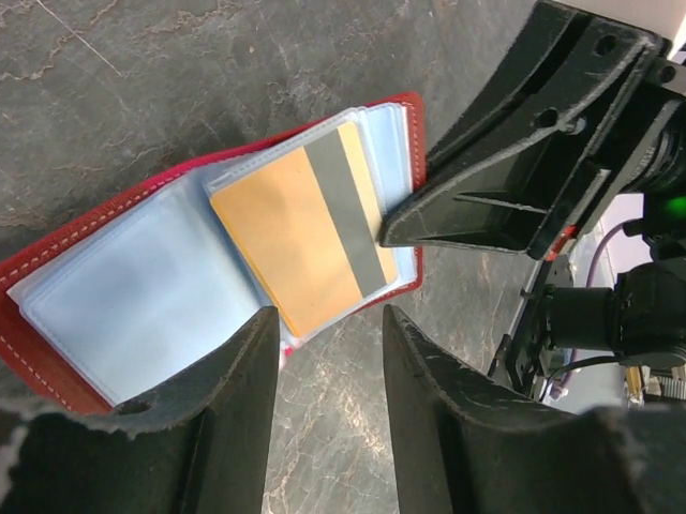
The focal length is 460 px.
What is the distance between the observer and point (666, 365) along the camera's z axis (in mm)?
396

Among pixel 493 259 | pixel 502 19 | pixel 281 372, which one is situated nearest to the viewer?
pixel 281 372

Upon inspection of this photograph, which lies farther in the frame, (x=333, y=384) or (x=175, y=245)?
(x=333, y=384)

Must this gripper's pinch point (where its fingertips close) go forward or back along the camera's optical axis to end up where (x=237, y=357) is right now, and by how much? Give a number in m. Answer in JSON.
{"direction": "back", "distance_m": 0.051}

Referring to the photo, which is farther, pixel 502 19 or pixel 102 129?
pixel 502 19

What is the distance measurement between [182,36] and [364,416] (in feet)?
0.692

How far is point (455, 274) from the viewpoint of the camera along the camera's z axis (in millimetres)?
353

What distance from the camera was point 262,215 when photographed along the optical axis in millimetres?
157

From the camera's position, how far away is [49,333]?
0.420 feet

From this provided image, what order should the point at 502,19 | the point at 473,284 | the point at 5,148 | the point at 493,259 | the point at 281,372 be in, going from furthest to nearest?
1. the point at 502,19
2. the point at 493,259
3. the point at 473,284
4. the point at 281,372
5. the point at 5,148

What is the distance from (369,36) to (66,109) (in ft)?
0.628

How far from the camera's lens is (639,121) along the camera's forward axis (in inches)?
7.54

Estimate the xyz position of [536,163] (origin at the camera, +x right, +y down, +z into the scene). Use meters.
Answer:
(0.086, -0.042, 0.208)

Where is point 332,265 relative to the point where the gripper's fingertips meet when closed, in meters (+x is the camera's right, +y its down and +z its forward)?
(0.000, -0.016, 0.035)

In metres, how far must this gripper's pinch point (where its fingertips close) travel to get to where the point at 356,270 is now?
0.046

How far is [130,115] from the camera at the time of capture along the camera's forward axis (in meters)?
0.168

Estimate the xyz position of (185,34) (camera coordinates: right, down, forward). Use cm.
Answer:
(-6.4, -9.1, 18.7)

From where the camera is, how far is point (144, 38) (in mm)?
173

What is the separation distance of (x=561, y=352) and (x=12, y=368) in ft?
1.598

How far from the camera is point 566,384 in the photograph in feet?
1.733

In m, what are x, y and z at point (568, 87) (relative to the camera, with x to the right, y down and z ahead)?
(0.088, -0.066, 0.181)

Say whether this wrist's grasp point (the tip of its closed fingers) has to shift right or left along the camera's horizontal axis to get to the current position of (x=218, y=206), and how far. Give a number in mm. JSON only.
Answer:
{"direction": "left", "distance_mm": 35}

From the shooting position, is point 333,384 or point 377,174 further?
point 333,384

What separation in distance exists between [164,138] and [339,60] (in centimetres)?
12.5

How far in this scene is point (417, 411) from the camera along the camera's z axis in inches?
3.27

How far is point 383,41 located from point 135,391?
0.820 ft

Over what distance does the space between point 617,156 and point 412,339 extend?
0.491ft
